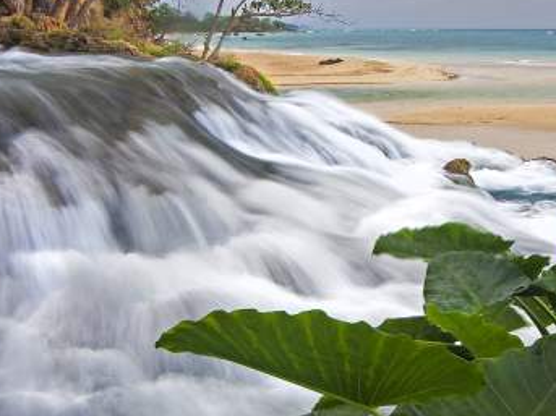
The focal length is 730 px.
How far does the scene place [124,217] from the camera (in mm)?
4667

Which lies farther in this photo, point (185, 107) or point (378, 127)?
point (378, 127)

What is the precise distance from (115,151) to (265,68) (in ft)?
72.2

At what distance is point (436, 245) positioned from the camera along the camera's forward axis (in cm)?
178

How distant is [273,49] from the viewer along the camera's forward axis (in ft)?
160

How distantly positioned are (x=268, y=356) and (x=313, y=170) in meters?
5.85

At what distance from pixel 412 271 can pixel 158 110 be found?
308 centimetres

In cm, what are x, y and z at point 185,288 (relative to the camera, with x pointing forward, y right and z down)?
(387, -48, 43)

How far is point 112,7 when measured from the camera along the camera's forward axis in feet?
55.8

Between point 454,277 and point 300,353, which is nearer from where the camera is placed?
point 300,353

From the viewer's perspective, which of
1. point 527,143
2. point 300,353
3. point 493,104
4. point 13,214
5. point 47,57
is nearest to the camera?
point 300,353

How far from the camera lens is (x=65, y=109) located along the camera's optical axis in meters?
5.88

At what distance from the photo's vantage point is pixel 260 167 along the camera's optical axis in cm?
642

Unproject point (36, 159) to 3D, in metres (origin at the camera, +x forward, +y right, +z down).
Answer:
(4.93, -1.60, -0.32)

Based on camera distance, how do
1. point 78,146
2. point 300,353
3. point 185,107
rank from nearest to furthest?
point 300,353 → point 78,146 → point 185,107

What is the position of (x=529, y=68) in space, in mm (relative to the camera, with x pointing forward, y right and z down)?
(28926, 10025, -5562)

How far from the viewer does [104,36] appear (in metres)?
11.5

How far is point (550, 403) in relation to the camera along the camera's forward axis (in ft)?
3.50

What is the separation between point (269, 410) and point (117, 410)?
59cm

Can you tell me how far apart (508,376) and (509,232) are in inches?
207

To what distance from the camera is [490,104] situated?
16499mm

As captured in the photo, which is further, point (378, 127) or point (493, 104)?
point (493, 104)

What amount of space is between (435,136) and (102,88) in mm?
6827
